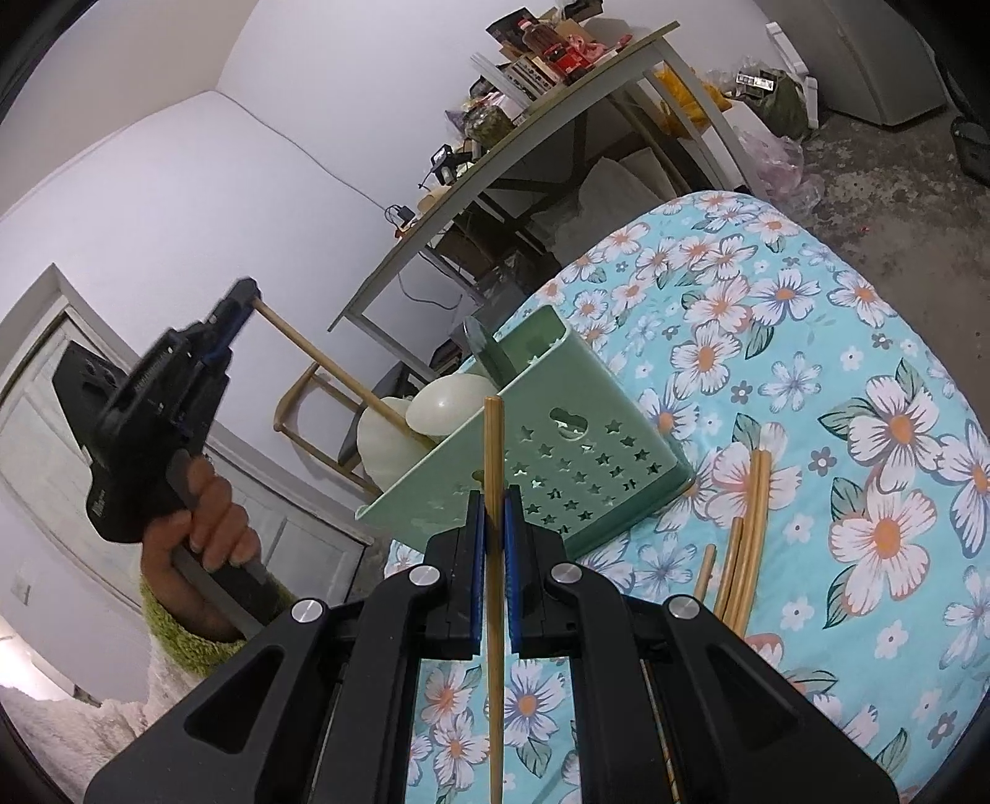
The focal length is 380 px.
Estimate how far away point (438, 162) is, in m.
1.136
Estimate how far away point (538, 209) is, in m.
1.602
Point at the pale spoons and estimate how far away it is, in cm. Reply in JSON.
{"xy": [443, 399], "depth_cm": 21.6}
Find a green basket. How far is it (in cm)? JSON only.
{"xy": [557, 456], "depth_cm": 21.2}
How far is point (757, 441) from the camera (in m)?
0.200
